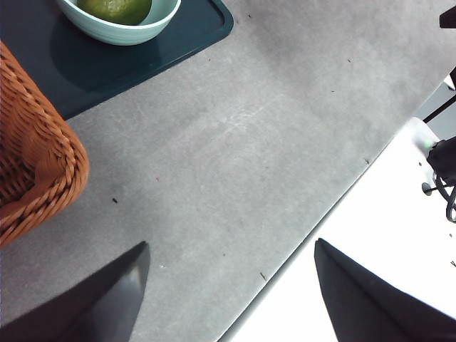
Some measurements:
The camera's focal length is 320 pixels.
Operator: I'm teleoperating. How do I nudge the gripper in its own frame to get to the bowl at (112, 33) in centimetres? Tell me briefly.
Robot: I'd say 10.8 cm left, 8.4 cm up and 20.9 cm forward.
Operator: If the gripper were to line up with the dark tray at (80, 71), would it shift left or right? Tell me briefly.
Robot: Hmm, left.
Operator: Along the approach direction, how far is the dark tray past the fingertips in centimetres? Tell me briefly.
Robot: 21.4 cm more.
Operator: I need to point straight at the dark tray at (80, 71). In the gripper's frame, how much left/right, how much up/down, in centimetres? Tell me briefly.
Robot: Shift 14.5 cm left and 5.2 cm up.
